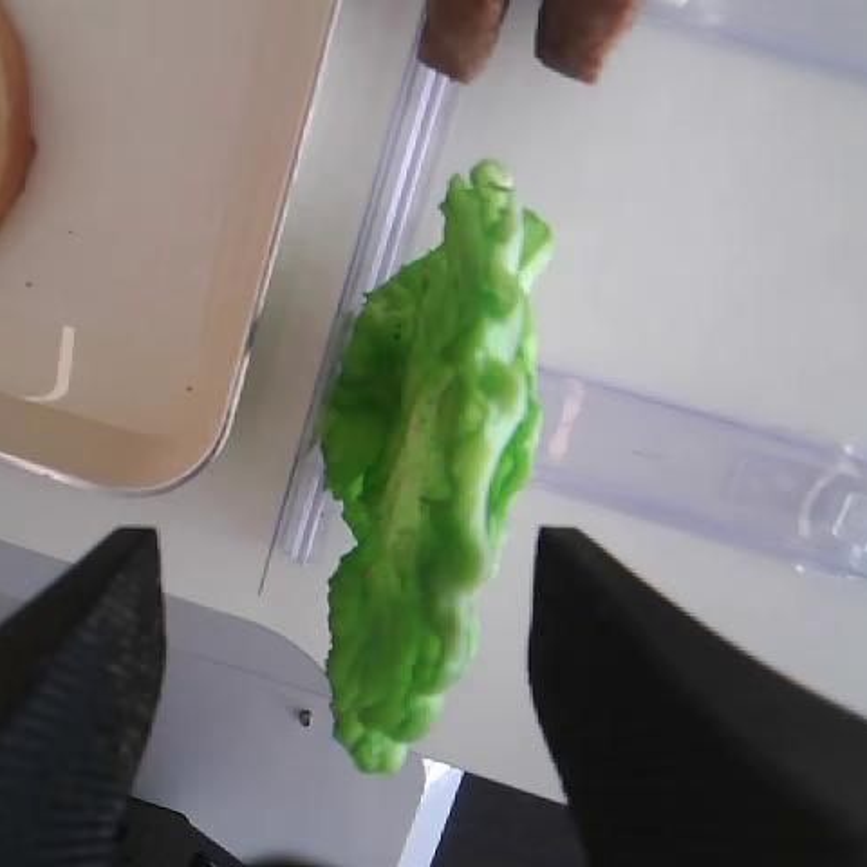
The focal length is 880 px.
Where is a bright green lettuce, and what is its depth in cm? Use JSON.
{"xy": [434, 410], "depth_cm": 14.0}
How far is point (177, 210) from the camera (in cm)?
24.6
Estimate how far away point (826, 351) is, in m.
0.24
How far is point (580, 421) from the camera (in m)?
0.25
